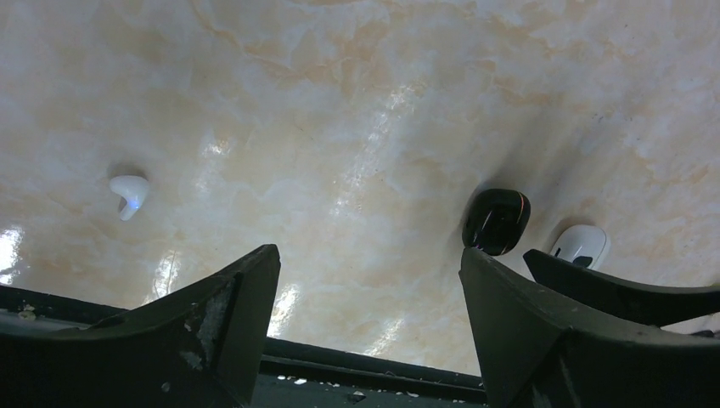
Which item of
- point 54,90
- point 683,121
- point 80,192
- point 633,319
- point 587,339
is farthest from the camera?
point 683,121

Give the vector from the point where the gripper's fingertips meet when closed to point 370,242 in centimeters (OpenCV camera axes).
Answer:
(0.3, 0.9, 12.0)

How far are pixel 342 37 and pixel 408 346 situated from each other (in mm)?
267

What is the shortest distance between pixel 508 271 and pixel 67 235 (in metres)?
0.24

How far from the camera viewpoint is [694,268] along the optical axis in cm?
39.1

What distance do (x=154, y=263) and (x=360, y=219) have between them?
5.38 inches

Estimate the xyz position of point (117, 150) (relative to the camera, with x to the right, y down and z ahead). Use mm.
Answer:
(-135, -29, 197)

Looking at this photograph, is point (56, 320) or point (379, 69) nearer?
point (379, 69)

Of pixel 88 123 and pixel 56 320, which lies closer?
pixel 88 123

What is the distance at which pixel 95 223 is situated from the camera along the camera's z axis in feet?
0.70

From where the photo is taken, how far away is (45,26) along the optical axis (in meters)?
0.16

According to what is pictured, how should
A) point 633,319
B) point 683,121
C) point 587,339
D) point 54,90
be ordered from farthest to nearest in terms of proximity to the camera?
point 683,121 > point 633,319 > point 54,90 > point 587,339

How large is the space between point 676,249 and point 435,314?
259 mm

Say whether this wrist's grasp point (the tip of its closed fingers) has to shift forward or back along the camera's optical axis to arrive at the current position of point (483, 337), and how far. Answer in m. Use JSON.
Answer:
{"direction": "back", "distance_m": 0.034}

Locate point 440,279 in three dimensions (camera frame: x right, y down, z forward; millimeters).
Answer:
(62, 62, 304)

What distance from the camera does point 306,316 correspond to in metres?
0.29

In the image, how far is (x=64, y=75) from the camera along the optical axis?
0.574 feet

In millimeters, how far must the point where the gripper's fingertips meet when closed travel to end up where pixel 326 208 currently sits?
101

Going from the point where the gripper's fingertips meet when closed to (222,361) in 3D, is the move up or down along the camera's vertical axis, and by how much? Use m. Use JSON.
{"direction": "down", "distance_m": 0.020}

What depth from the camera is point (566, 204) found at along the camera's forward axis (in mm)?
297

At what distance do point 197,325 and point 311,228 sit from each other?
0.17 meters

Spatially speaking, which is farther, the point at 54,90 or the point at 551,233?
the point at 551,233

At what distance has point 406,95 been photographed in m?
0.22

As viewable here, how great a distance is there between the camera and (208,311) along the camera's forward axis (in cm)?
8.4

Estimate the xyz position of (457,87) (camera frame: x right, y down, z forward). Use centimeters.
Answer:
(5.6, -7.2, 22.6)

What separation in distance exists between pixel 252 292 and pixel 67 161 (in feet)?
0.51

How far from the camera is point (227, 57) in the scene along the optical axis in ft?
0.62
